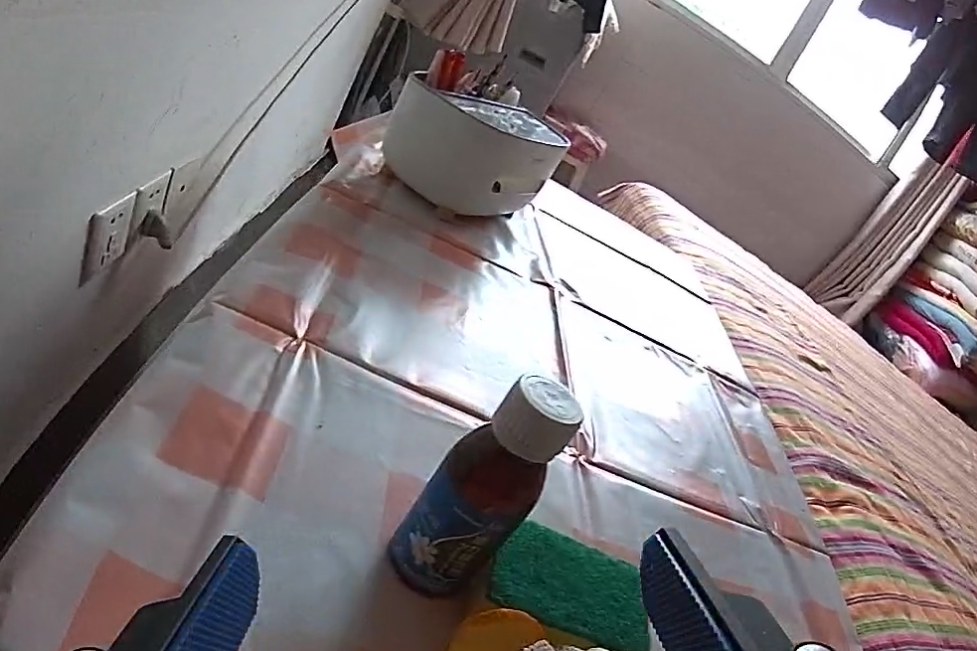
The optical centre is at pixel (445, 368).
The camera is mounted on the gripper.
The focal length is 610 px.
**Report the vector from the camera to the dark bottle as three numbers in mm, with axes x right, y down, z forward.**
(16, 38, 236)

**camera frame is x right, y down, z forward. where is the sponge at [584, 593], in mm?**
(66, 104, 277)

